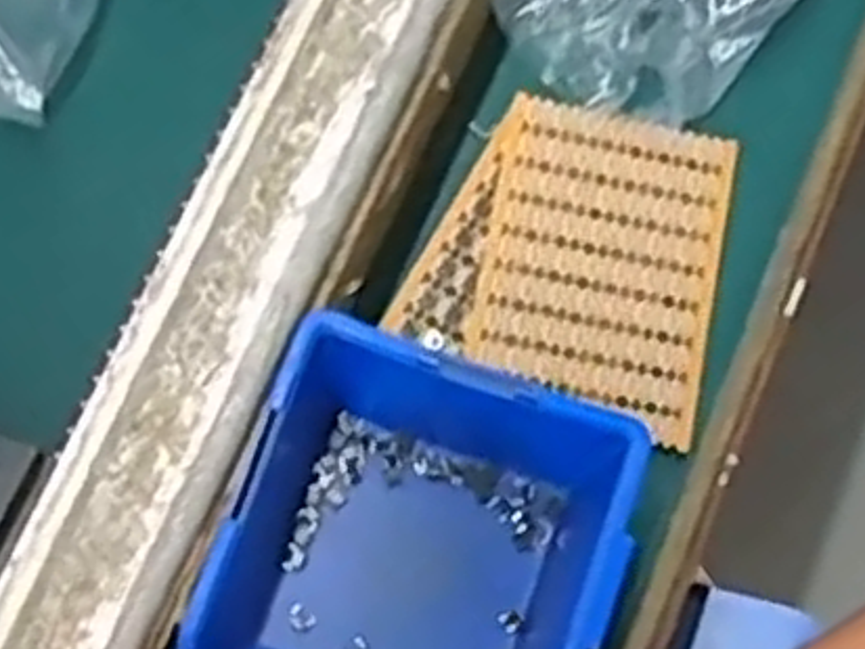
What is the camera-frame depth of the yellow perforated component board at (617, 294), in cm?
49.5
